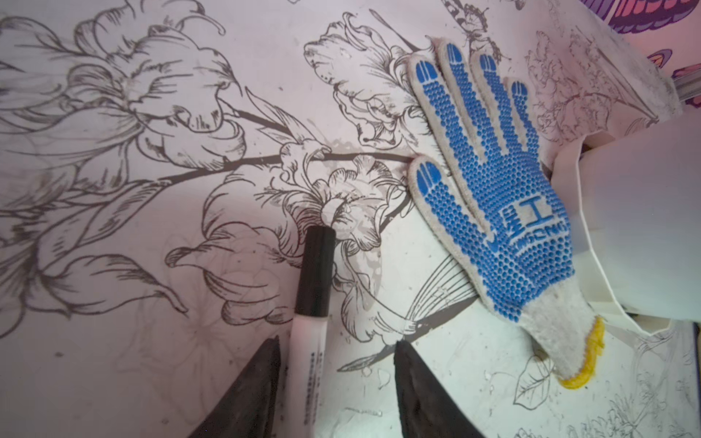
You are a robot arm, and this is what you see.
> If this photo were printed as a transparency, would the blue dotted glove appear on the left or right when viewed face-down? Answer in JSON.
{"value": "left"}
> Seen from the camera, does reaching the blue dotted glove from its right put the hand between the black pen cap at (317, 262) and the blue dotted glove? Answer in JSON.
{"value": "no"}
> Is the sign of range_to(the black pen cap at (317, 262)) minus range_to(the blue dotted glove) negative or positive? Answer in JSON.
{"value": "negative"}
